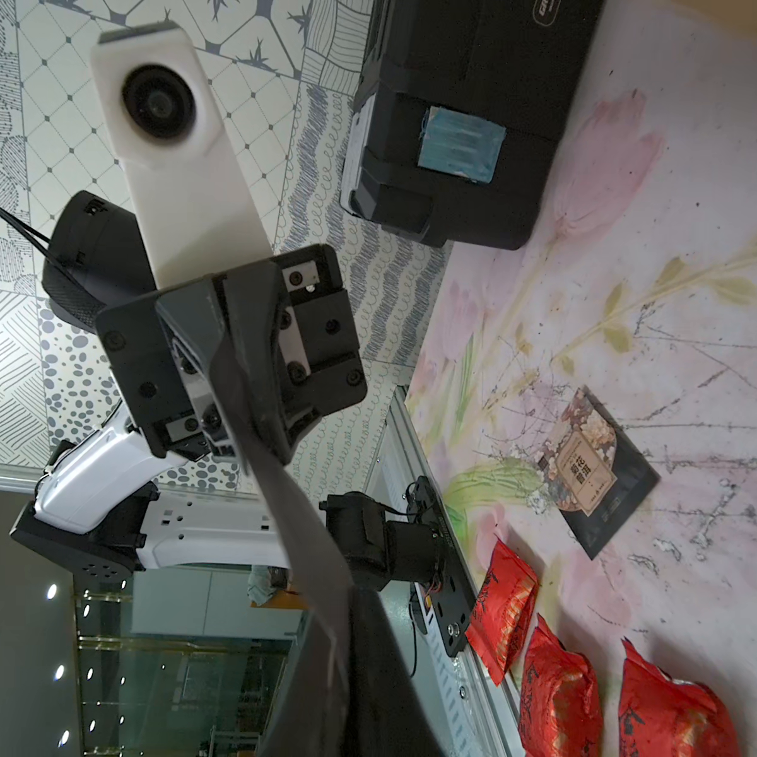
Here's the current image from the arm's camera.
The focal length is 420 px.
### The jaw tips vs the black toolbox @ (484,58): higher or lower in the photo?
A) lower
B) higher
A)

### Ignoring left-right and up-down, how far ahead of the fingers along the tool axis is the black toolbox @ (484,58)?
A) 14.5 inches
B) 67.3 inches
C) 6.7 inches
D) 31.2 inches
A)

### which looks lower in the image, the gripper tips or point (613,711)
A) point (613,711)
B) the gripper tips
A)

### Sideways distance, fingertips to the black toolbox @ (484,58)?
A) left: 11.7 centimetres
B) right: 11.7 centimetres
B)

